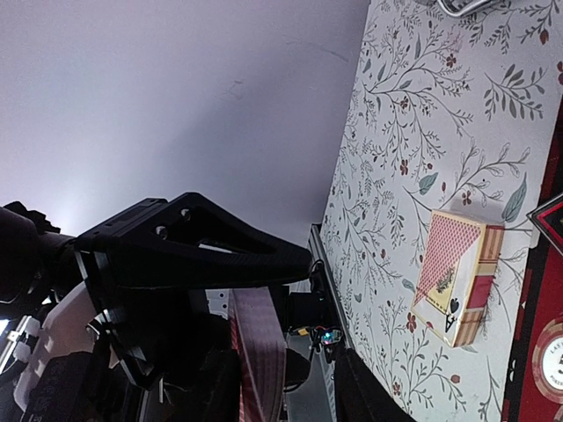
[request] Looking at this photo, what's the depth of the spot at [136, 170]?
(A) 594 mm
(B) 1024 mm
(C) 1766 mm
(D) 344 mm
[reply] A
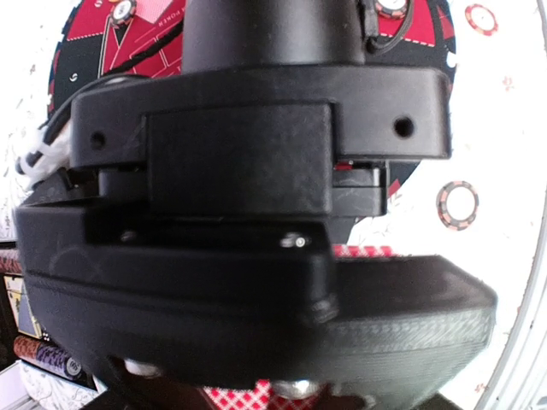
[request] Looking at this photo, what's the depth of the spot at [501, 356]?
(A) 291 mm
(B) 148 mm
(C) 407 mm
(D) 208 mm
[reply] D
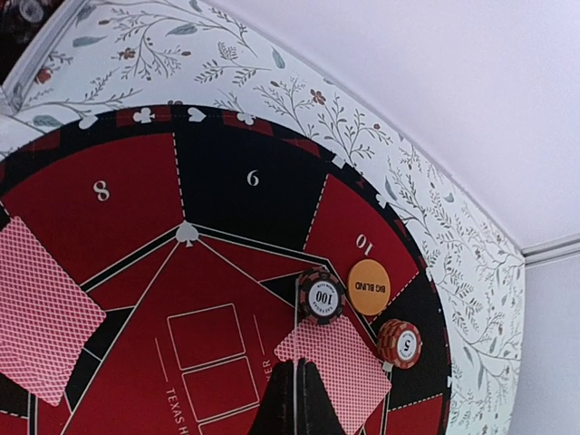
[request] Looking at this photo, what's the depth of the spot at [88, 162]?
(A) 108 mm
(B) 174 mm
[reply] B
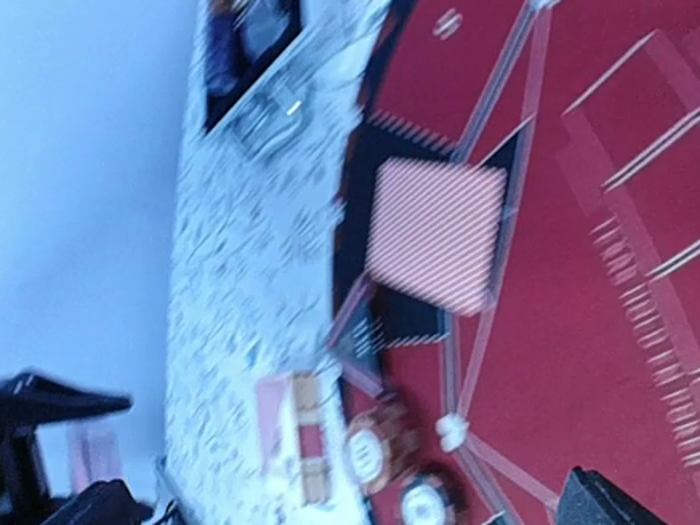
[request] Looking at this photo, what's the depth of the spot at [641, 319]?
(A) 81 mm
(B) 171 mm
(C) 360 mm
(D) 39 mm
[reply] B
